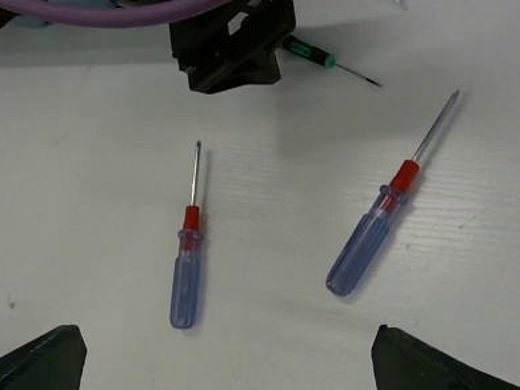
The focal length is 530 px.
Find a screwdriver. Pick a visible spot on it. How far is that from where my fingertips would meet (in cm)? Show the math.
Where the fingertips would meet: pixel (224, 337), depth ≈ 14.9 cm
Screwdriver: pixel (367, 238), depth ≈ 35.3 cm
Forward = object depth − fingertip depth = 35.3 − 14.9 = 20.4 cm
Right of the fingertips ≈ 9.6 cm
Down from the fingertips ≈ -3.8 cm
Straight-line distance = √(forward² + right² + down²) = √(20.4² + 9.6² + (-3.8)²) = 22.9 cm
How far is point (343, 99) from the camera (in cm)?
40.3
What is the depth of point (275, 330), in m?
0.390
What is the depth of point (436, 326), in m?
0.331
